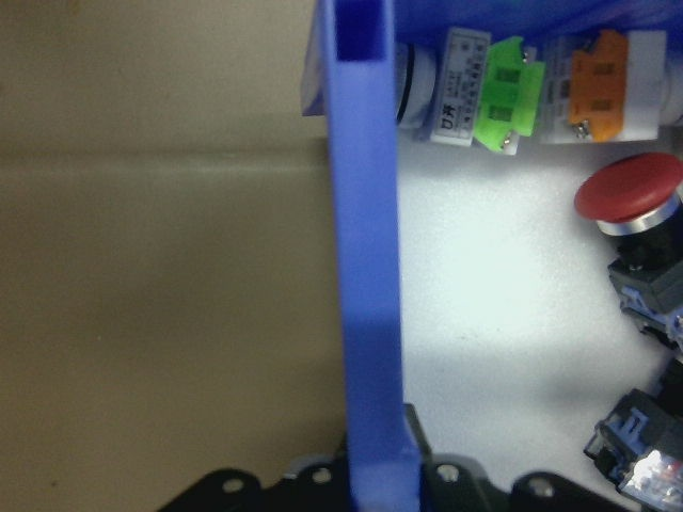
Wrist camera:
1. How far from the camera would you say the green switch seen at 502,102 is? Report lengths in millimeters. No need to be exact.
201
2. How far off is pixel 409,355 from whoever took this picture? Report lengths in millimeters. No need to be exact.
257
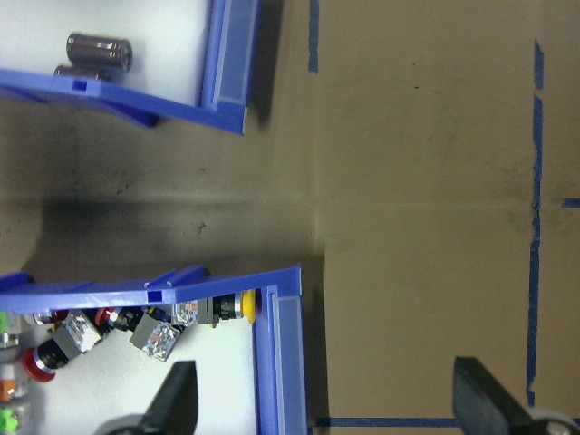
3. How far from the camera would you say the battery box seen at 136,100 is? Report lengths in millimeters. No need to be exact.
319
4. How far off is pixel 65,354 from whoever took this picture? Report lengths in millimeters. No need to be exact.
390
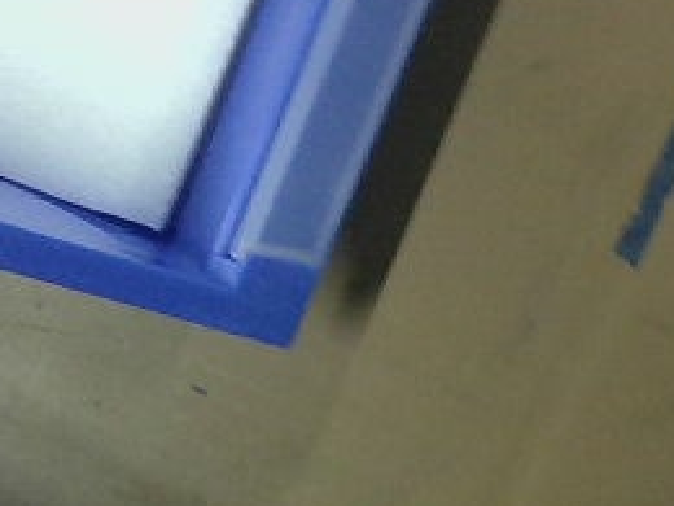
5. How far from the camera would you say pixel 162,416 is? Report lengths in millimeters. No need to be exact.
417
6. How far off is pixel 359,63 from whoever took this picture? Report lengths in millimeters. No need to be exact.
359
